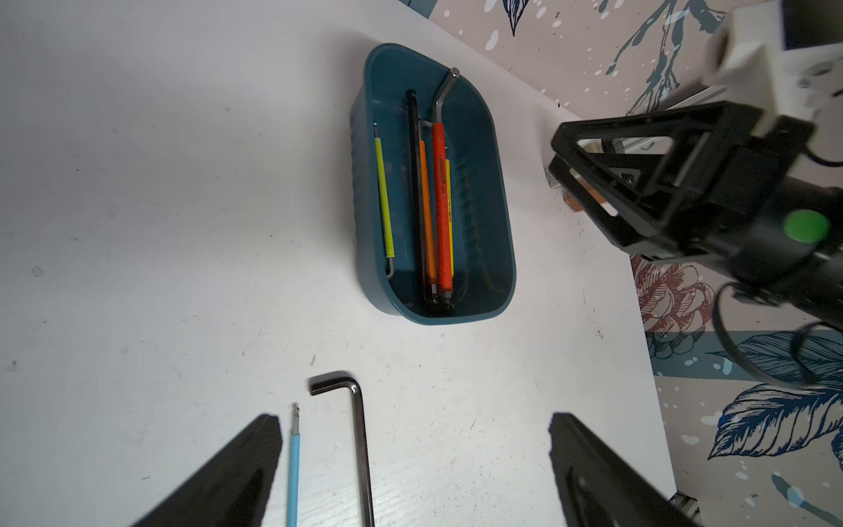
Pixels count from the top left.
What's the left-right and up-down distance between where the gripper is pointing and the teal storage box located at column 399, row 70? Use a full sentence.

The alignment correction needed for the teal storage box located at column 399, row 70 in the end effector's frame is 1.7 centimeters left and 11.2 centimeters up.

Determine the axial distance between the fingertips and the teal storage box located at column 399, row 70. Use a full sentence.

In the pointing direction, the distance still to close between the jaws and the teal storage box located at column 399, row 70 is 28.9 centimeters.

